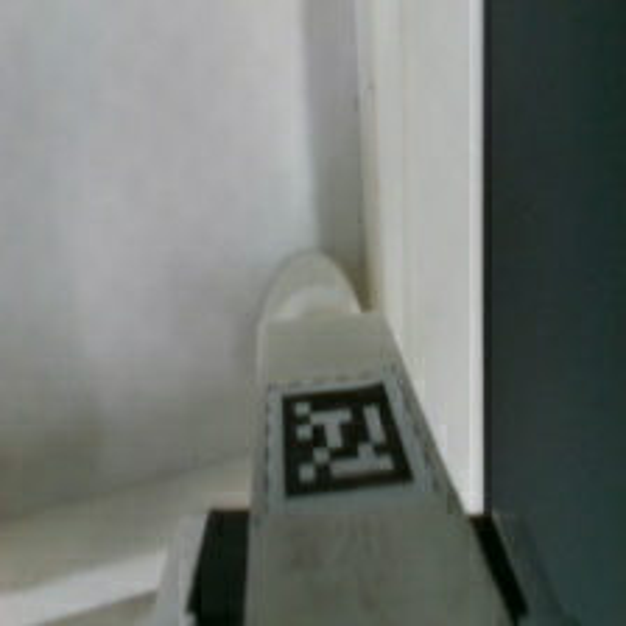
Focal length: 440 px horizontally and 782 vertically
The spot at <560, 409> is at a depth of 6.3 inches.
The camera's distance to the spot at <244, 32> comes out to 5.0 inches.
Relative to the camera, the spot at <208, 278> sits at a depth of 5.3 inches.
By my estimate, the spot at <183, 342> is 5.4 inches from the camera.
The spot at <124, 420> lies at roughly 5.4 inches from the camera.
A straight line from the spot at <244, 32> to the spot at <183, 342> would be 2.2 inches long.
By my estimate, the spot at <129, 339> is 5.3 inches from the camera.
